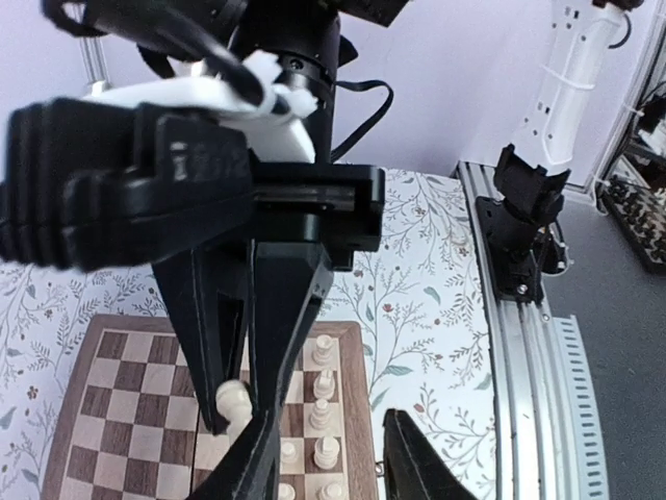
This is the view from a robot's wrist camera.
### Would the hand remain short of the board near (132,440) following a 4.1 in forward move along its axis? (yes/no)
No.

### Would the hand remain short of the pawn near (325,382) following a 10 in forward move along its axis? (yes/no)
No.

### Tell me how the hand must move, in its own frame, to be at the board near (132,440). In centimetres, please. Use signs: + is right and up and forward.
-17, -16, 8

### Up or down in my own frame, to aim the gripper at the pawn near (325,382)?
down

